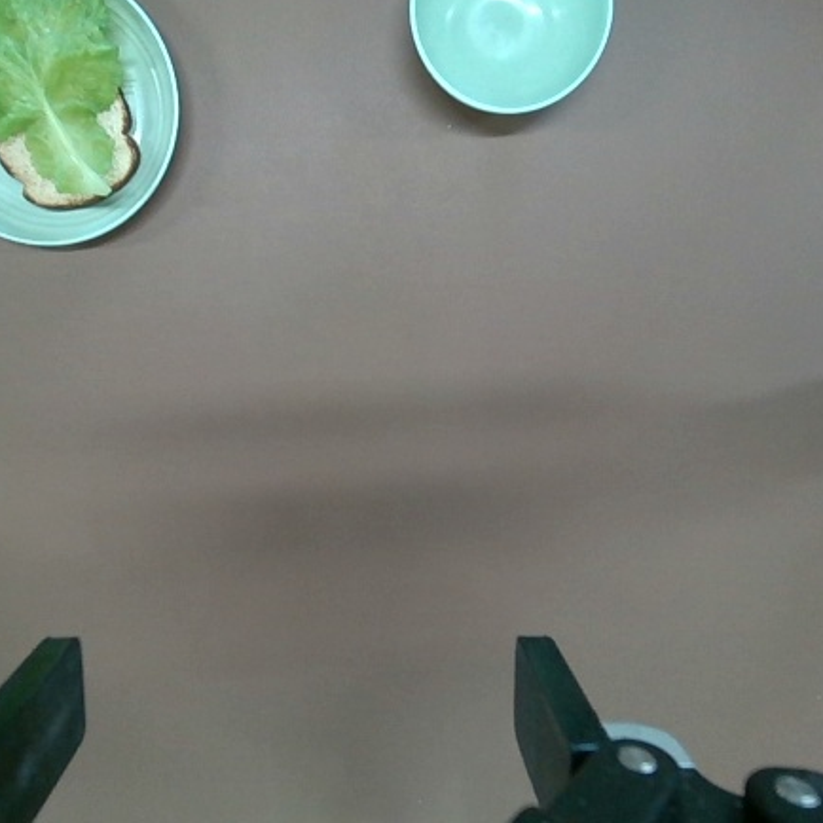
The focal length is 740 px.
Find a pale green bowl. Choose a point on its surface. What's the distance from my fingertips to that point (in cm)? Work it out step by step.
Where the fingertips would meet: pixel (301, 654), depth ≈ 16.4 cm
Pale green bowl: pixel (512, 8), depth ≈ 51.6 cm
Ahead = object depth − fingertip depth = 51.6 − 16.4 = 35.2 cm
Right of the fingertips ≈ 12.7 cm
Down from the fingertips ≈ -32.2 cm
Distance = √(ahead² + right² + down²) = √(35.2² + 12.7² + (-32.2)²) = 49.4 cm
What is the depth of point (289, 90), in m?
0.544
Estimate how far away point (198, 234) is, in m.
0.562
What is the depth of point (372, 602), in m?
0.612
